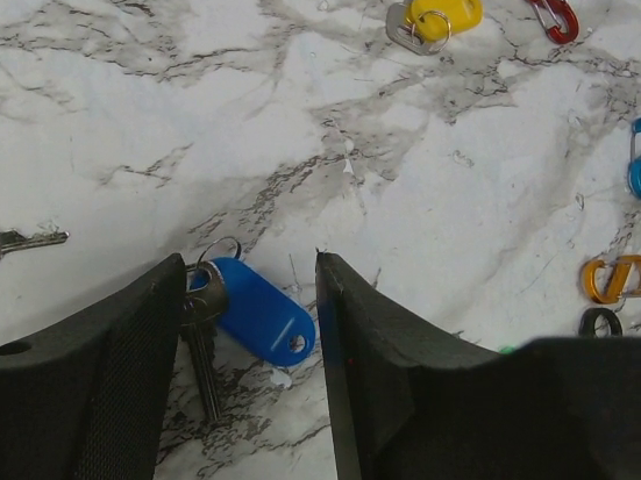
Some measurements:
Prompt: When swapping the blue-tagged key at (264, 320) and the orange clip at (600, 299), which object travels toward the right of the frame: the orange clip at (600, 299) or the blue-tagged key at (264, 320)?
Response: the blue-tagged key

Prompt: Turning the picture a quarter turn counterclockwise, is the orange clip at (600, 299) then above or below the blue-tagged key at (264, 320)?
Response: above

